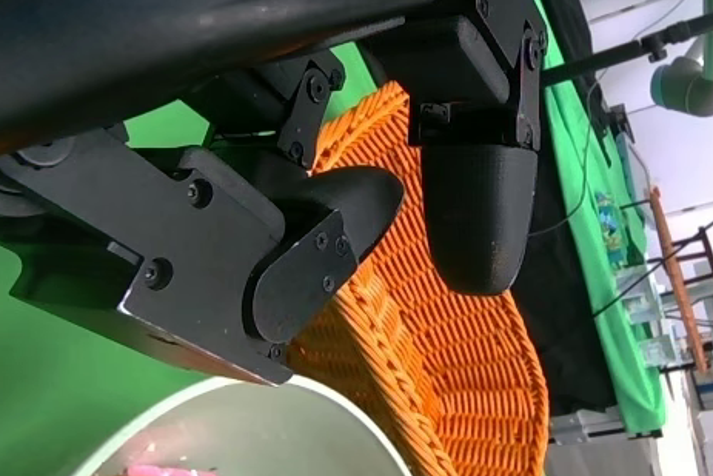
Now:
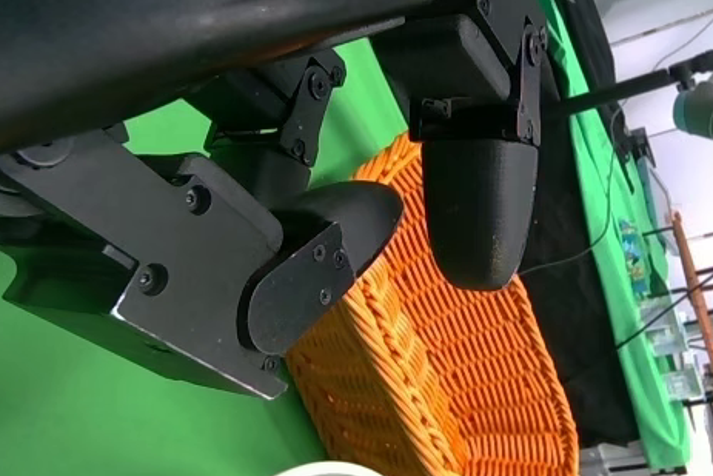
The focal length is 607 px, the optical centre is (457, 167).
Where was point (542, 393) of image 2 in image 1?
[513, 351]
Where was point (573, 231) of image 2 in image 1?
[549, 201]
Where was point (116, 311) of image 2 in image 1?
on the gripper
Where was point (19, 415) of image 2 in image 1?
out of view
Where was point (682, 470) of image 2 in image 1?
[658, 433]
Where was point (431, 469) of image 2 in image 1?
[399, 411]
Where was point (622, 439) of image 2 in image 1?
[600, 405]
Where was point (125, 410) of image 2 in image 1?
[98, 355]
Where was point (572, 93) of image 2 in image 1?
[547, 66]
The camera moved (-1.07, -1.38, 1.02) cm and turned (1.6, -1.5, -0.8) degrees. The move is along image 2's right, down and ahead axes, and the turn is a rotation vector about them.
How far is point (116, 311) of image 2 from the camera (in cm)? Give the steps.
In image 1: it moves with the camera, so can't triangulate
Depth: about 7.2 cm
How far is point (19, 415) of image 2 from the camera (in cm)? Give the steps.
In image 1: out of view, so can't triangulate
Depth: about 19.8 cm
